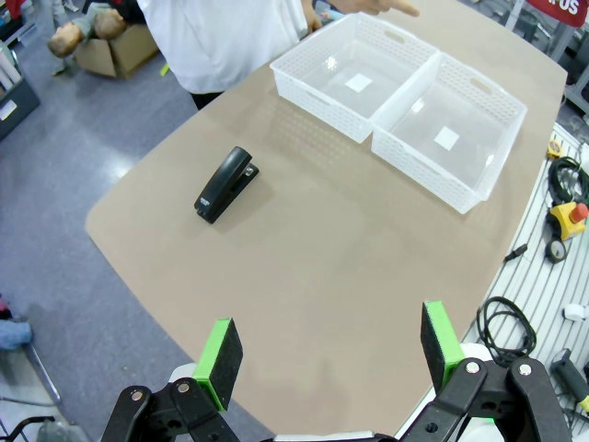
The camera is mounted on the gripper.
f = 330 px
Q1. I need to know: is the stapler at 225,182 over 20 cm from the camera? True or false?
A1. True

Q2. What's the camera's distance to the yellow emergency-stop box at 567,220?
A2. The depth is 59.2 cm.

Q3. the camera and the surface at 525,242 less than 40 cm apart? True or false?
A3. False

Q4. What distance is the surface at 386,188 from the camera at?
A4. Estimated at 53.2 cm.

Q5. Which is the closer of the two, the surface at 239,421 or the surface at 498,98?
A5. It's the surface at 498,98.

Q6. What distance is there between the yellow emergency-stop box at 567,220 and the stapler at 225,182?
A6. Around 74.1 cm, point to point.

Q7. Can you estimate how far the surface at 347,263 is from the surface at 386,188?
A7. About 14.7 cm apart.

Q8. Would you say the surface at 397,398 or the surface at 347,263 is farther from the camera?
A8. My answer is the surface at 347,263.

